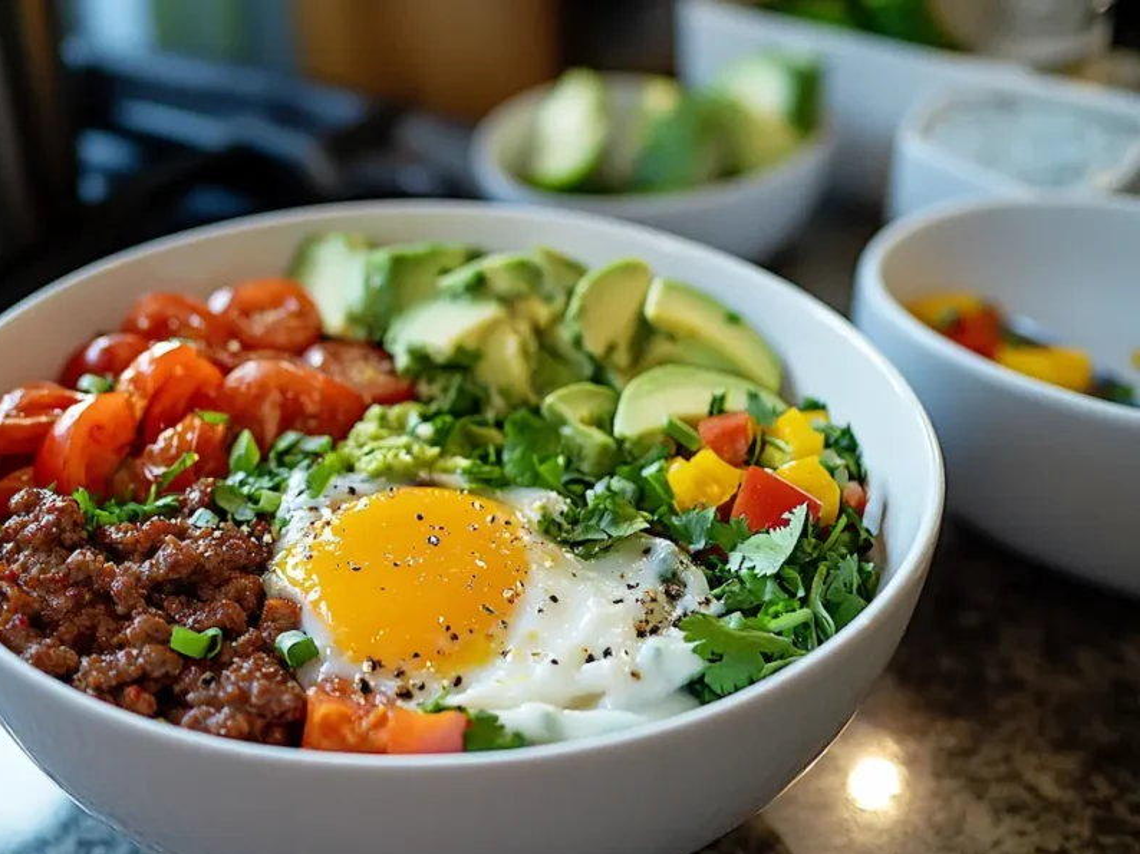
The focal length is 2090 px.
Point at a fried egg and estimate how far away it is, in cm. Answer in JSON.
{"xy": [486, 607], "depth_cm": 46.3}
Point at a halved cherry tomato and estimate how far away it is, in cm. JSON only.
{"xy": [287, 402], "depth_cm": 51.9}
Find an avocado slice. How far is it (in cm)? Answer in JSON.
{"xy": [678, 401], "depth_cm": 51.0}
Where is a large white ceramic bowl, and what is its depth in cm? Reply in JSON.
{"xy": [427, 798], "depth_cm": 38.9}
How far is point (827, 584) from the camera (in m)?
0.455
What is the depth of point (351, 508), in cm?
48.5
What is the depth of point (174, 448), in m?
0.500
